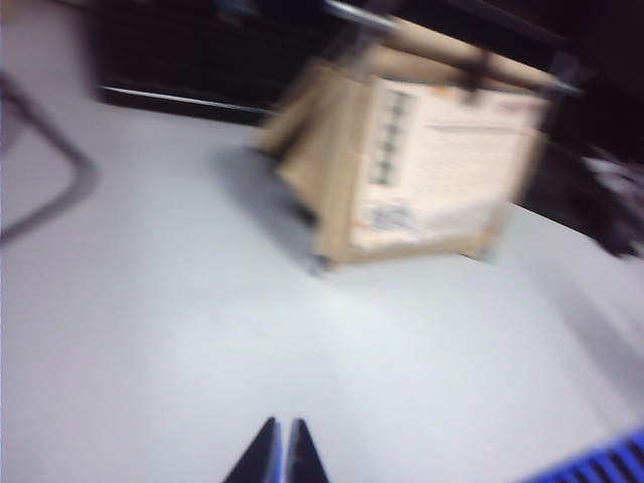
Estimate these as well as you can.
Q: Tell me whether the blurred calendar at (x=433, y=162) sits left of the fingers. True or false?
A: False.
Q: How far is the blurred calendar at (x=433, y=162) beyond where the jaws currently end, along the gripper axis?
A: 25.2 cm or so.
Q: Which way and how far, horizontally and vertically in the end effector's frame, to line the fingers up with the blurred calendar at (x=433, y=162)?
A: You'd move 8.1 cm right and 3.0 cm down.
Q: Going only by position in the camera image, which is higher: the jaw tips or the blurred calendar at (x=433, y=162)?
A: The blurred calendar at (x=433, y=162) is higher in the camera image.
